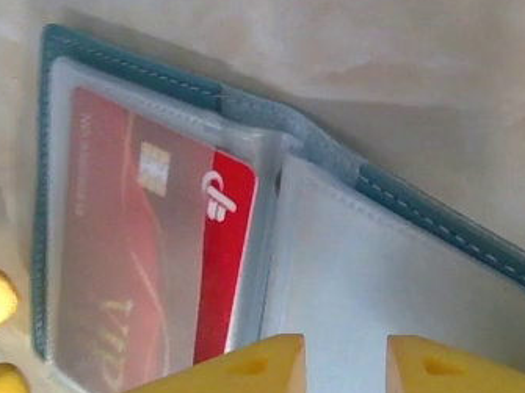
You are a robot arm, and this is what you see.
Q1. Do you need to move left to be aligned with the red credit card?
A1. Yes.

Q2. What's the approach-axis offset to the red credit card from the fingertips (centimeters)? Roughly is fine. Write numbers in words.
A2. Five centimetres.

